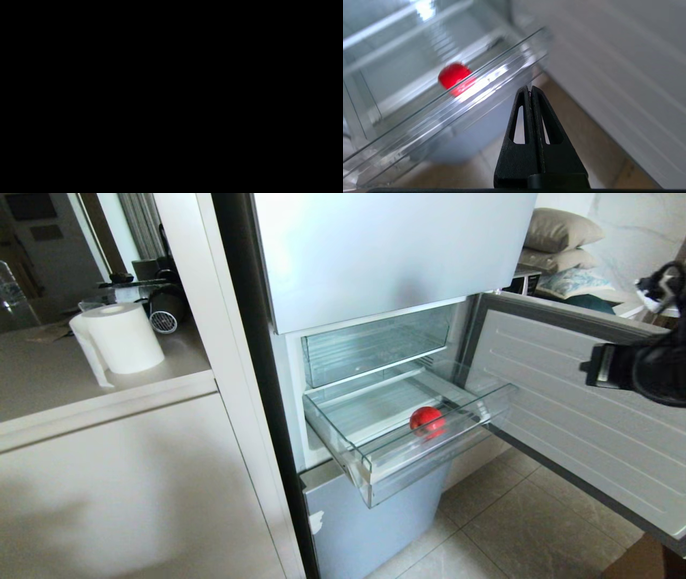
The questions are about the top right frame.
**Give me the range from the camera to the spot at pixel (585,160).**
~110.5 cm

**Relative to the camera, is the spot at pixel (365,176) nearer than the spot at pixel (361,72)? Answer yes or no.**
yes

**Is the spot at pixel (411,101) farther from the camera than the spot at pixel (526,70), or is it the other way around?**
the spot at pixel (411,101)

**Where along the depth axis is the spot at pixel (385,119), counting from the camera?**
~47.6 cm

